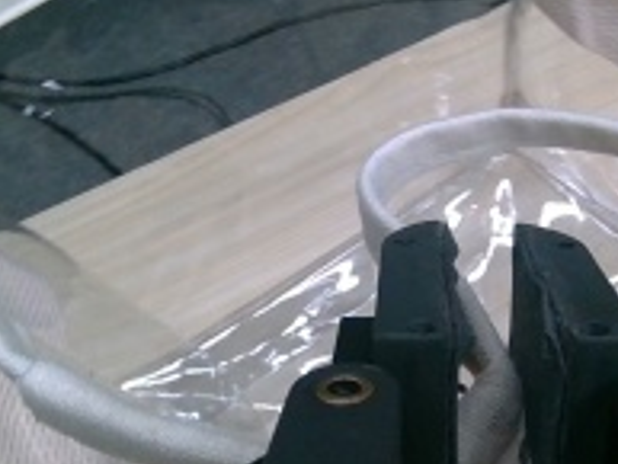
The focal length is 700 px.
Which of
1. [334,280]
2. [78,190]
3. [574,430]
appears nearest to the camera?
[574,430]

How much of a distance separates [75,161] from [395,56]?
936 millimetres

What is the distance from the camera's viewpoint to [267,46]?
1357 mm

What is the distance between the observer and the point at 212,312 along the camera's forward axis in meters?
0.32

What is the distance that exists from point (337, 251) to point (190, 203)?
79mm

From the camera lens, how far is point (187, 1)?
1455 mm

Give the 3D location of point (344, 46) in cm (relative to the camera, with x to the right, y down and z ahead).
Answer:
(7.2, -35.0, 132.8)

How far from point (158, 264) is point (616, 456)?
0.928 feet

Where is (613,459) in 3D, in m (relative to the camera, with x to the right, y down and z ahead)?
(0.035, 0.026, 0.075)

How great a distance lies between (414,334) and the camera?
0.257ft

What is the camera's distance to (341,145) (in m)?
0.37

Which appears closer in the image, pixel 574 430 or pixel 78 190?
pixel 574 430

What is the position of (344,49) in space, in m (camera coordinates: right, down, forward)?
(0.072, -0.343, 1.324)

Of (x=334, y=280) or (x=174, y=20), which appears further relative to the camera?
(x=174, y=20)

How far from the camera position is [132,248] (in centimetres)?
34.4

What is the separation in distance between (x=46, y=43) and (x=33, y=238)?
1.17 metres

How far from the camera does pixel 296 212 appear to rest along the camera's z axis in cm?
34.7

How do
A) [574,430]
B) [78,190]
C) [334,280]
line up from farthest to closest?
1. [78,190]
2. [334,280]
3. [574,430]

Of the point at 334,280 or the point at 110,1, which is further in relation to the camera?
the point at 110,1

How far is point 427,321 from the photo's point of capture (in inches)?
3.17

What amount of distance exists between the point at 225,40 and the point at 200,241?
3.635 feet

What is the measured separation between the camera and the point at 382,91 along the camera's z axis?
390mm
